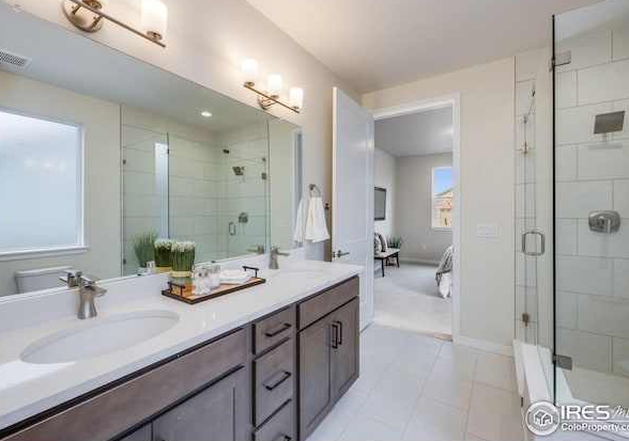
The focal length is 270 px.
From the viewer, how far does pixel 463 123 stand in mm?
2578

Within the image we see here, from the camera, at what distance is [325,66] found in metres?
2.55

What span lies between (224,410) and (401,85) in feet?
10.2

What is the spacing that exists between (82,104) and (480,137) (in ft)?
9.25

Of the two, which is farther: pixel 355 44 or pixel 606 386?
pixel 355 44

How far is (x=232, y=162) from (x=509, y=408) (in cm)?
229

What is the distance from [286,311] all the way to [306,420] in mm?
590

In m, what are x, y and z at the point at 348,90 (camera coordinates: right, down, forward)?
(0.35, -1.36, 2.90)

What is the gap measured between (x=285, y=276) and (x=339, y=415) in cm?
88

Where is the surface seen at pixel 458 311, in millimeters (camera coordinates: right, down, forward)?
(1360, 863, 2576)

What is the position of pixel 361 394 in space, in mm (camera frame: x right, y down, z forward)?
(306, 1150, 1778)

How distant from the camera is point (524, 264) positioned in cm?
230

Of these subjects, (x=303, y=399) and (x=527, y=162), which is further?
(x=527, y=162)

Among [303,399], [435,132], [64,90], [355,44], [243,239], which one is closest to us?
[64,90]

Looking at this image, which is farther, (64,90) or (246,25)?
(246,25)

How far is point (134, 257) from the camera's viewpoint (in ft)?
3.99

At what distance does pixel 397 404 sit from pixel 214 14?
2.55 metres

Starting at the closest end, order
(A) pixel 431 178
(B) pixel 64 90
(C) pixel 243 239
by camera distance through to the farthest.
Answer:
(B) pixel 64 90
(C) pixel 243 239
(A) pixel 431 178

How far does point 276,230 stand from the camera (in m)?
2.04

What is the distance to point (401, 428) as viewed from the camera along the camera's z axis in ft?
4.87

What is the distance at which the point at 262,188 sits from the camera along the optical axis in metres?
1.94

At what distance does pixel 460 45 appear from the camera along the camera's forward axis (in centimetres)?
223

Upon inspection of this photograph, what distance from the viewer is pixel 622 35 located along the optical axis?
163 cm
